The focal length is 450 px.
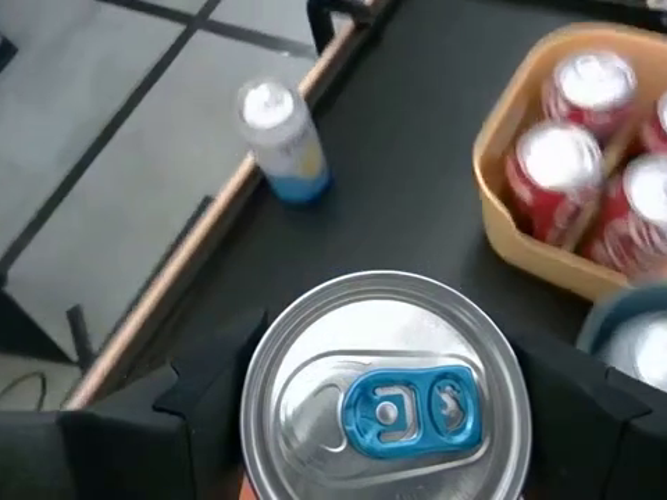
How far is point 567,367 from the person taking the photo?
74 mm

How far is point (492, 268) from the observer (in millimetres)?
419

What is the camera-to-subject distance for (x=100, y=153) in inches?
70.85

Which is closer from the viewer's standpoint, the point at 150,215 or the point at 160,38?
the point at 150,215

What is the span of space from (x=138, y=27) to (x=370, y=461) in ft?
8.136

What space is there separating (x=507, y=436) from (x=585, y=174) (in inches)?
11.25

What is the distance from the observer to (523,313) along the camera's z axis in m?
0.396

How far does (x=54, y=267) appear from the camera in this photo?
5.250ft

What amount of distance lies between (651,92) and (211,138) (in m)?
1.538

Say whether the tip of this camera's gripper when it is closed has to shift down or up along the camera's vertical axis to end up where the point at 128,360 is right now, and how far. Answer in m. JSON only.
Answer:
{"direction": "down", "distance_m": 0.088}

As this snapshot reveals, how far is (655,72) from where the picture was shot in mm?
358

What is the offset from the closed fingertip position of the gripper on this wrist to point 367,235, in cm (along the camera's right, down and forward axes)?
(2.5, -3.5, 34.9)

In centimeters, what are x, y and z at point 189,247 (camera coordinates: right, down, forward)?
(-15.3, -0.2, 47.8)

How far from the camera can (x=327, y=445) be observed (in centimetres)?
6.4

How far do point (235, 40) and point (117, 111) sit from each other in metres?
0.581

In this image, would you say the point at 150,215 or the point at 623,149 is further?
the point at 150,215

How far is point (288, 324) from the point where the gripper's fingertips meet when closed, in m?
0.039

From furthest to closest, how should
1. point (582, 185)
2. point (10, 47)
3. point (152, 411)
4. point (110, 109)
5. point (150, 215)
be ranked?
point (10, 47) → point (110, 109) → point (150, 215) → point (582, 185) → point (152, 411)

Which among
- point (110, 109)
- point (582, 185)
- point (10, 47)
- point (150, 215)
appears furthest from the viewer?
point (10, 47)

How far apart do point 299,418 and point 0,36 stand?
288.6 cm

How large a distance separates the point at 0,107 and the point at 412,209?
2.370 meters

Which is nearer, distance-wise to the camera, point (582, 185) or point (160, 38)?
point (582, 185)

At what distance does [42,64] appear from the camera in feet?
7.017

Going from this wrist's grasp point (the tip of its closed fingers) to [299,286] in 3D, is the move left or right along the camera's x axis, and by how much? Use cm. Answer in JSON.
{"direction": "left", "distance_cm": 4.3}

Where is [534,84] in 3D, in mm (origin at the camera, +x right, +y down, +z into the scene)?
(163, -135, 366)

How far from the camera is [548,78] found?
370 millimetres

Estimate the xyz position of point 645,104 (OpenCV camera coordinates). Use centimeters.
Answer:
(26.1, -12.1, 37.5)
